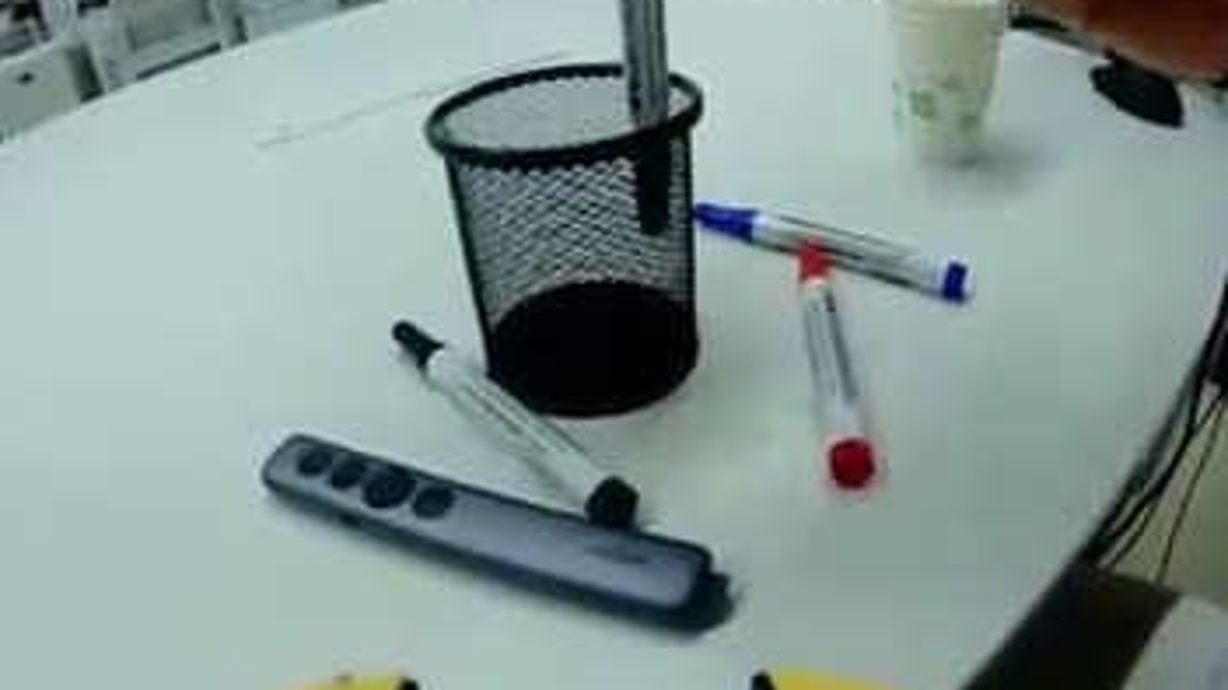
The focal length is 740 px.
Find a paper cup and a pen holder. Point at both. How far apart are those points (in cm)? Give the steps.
Paper cup: pixel (949, 29), depth ~ 33.8 cm
Pen holder: pixel (568, 190), depth ~ 20.3 cm
Difference across the image ~ 23.4 cm
Depth difference = 33.8 - 20.3 = 13.5 cm
Total distance = sqrt(difference across the image**2 + depth difference**2) = sqrt(23.4**2 + 13.5**2) = 27.0 cm
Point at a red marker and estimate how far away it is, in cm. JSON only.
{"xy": [841, 418], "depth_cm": 22.0}
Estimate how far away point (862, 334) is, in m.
0.27
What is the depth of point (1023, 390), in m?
0.23
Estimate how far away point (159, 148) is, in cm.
61.2
